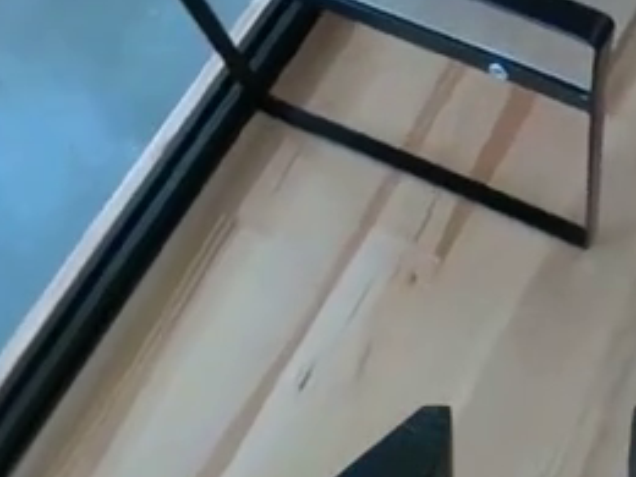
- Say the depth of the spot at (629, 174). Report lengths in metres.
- Approx. 0.394 metres.
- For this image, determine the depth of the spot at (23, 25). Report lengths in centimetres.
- Approx. 179.3 centimetres.
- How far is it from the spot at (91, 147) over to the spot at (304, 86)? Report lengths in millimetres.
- Approx. 1211 millimetres.
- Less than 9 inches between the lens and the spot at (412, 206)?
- No.
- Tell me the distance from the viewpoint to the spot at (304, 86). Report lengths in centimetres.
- Approx. 47.2 centimetres.
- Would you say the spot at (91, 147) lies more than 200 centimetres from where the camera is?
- No.
